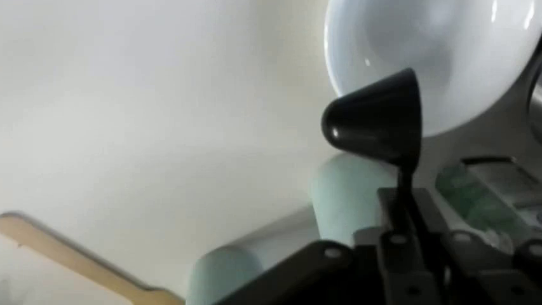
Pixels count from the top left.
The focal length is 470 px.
Operator: What's the z-distance of the point at (396,20) from the camera?
Robot: Approx. 28.0 cm.
Operator: Nearer to camera: the black scoop at (378,119), or the point at (281,129)?
Robot: The black scoop at (378,119).
Operator: Quick one: depth of the point at (115,147)?
Robot: Approx. 29.1 cm.
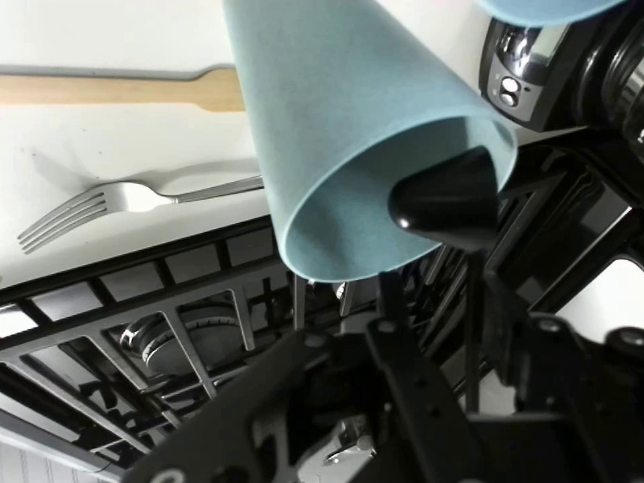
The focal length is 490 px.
Operator: What's the z-distance of the wooden utensil at (81,90) from the camera?
Robot: Approx. 23.7 cm.
Operator: Nearer to camera: the black scoop at (450,198), or the point at (451,293)?
Robot: The black scoop at (450,198).
Operator: Quick one: depth of the fork at (135,196)?
Robot: Approx. 30.5 cm.
